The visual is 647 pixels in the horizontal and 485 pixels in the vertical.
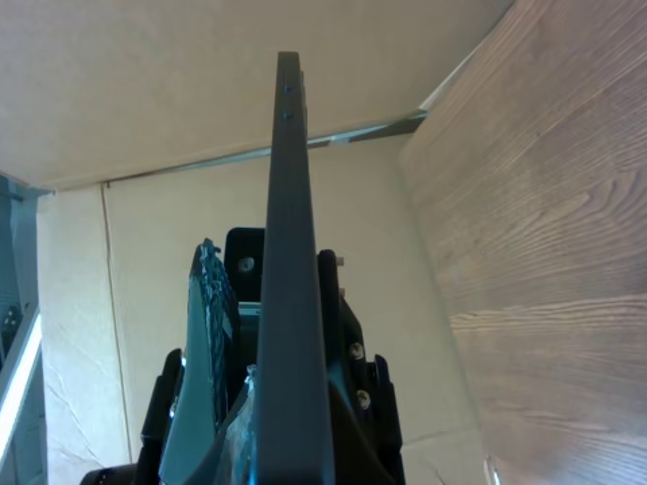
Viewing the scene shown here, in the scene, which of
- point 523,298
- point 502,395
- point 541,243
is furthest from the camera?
point 502,395

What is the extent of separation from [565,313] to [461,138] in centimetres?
31.3

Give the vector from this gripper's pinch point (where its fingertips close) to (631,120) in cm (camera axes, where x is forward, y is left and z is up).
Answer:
(34.2, -30.5, 15.4)

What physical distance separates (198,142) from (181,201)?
0.561 feet

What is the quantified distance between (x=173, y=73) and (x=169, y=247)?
0.419 m

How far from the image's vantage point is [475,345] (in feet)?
2.796

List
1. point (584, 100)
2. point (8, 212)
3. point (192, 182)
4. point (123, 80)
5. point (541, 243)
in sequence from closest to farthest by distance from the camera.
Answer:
point (584, 100) < point (123, 80) < point (541, 243) < point (192, 182) < point (8, 212)

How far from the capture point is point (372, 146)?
3.202 feet

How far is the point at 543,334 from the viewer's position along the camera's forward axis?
0.646 m

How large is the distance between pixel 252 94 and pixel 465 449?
0.809 m

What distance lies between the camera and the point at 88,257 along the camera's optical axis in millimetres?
836

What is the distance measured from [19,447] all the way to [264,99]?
103.62 inches

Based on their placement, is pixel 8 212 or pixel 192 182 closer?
pixel 192 182

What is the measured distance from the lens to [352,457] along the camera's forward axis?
0.062 m

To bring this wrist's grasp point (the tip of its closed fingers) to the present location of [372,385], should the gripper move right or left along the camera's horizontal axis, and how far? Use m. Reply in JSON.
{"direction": "right", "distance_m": 0.025}

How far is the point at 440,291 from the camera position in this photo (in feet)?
3.133

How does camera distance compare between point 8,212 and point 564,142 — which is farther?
point 8,212

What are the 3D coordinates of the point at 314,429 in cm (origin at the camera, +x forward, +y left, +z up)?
(6.0, 0.1, -2.6)

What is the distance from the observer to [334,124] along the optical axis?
2.737 ft

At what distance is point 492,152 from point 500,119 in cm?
5.4

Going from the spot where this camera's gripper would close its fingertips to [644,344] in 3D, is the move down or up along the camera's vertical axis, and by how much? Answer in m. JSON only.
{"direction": "down", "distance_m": 0.076}

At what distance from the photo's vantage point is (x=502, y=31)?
1.887ft

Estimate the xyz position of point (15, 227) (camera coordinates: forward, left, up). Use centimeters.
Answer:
(266.7, 195.2, 9.8)

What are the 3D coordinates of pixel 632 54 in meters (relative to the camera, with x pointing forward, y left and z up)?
(0.419, -0.290, 0.177)

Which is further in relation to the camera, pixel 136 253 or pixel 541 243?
pixel 136 253

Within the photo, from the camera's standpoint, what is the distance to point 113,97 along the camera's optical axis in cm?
54.9

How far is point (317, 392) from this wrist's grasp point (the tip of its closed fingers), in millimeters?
34
